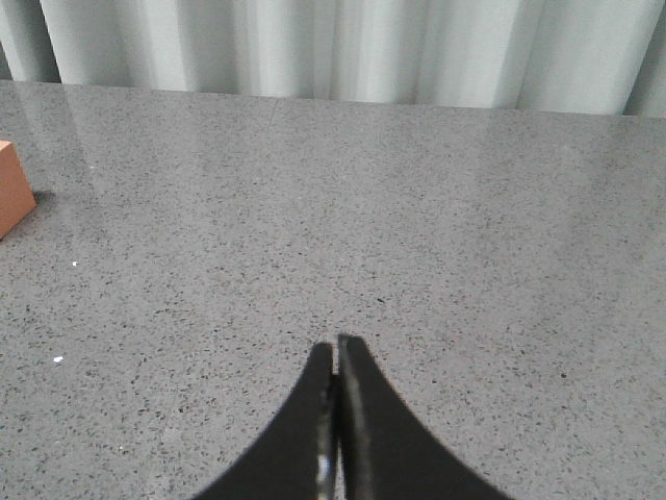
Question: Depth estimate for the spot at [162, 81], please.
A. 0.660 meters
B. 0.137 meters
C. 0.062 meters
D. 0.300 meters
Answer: A. 0.660 meters

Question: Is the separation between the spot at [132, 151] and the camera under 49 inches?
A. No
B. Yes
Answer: B. Yes

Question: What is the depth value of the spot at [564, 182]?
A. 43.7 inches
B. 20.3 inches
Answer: B. 20.3 inches

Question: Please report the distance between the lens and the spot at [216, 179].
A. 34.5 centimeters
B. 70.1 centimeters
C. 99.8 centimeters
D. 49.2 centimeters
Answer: D. 49.2 centimeters

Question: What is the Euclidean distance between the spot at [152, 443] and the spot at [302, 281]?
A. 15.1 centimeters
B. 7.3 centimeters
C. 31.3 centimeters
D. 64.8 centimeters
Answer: A. 15.1 centimeters

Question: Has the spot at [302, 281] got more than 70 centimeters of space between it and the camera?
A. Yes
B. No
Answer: B. No

